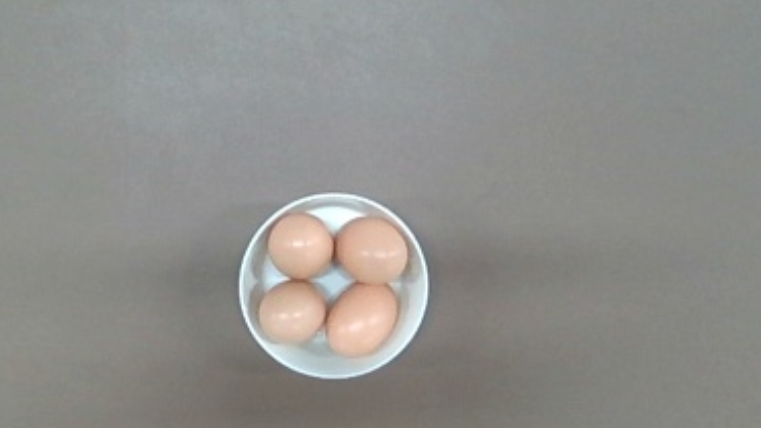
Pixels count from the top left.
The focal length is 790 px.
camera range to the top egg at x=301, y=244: 49.1 centimeters.
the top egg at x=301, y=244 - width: 4.0 centimeters.
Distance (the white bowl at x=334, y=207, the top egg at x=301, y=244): 4.5 centimeters.
